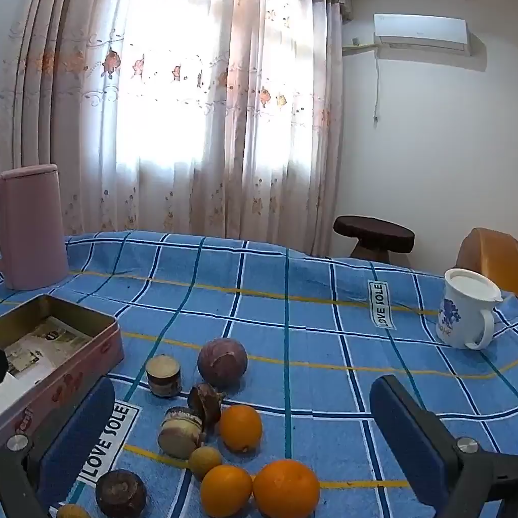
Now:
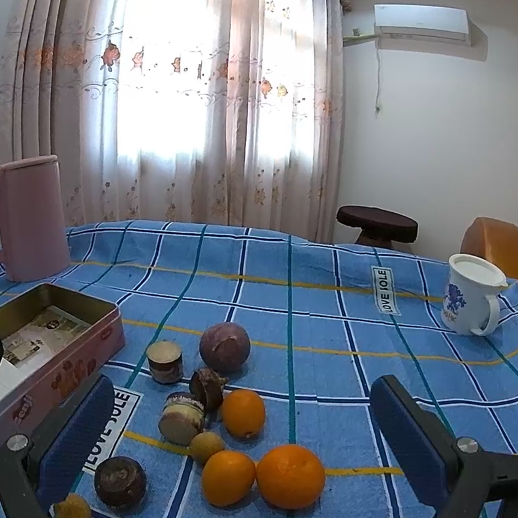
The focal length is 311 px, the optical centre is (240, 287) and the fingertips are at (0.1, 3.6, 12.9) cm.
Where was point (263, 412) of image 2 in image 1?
[259, 426]
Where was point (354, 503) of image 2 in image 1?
[348, 515]
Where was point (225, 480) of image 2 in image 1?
[223, 493]
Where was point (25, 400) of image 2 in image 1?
[26, 413]
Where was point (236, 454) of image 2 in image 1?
[234, 468]
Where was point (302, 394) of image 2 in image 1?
[298, 409]
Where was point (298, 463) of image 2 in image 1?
[294, 477]
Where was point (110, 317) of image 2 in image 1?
[109, 331]
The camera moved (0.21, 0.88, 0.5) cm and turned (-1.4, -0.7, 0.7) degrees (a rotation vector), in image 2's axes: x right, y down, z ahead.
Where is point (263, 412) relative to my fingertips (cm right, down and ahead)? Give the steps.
In image 1: (259, 426)
Lens distortion: too large to triangulate
Depth ≈ 23.4 cm
Right of the camera ≈ 1.8 cm
Down from the camera ≈ 10.0 cm
From the fingertips = (right, down, depth) - fingertips = (1.8, 10.0, 23.4) - (0.1, 3.6, 12.9) = (1.7, 6.4, 10.5) cm
Between the fingers? no
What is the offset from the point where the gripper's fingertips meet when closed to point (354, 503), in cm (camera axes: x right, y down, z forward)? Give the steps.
In image 1: (348, 515)
Lens distortion: too large to triangulate
Depth ≈ 17.0 cm
Right of the camera ≈ 8.1 cm
Down from the camera ≈ 15.3 cm
From the fingertips = (right, down, depth) - fingertips = (8.1, 15.3, 17.0) - (0.1, 3.6, 12.9) = (8.0, 11.7, 4.1) cm
Between the fingers? no
